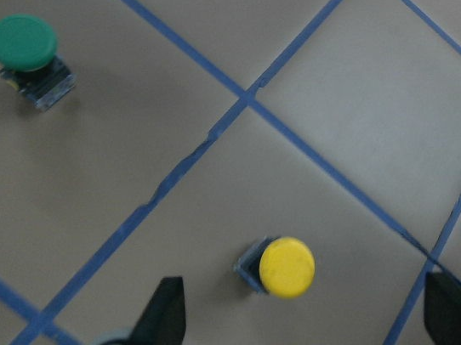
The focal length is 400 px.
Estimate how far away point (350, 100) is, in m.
0.407
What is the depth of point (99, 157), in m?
0.312
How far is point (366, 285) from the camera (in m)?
0.363
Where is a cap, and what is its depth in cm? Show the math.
Location: (286, 264)
Edge pixels: (286, 237), (286, 297)
Size in pixels = 297 - 237 = 60 px
Real size ≈ 3.9 cm
Depth = focal length · real size / size in pixels = 400 · 3.9 / 60 = 26.0 cm
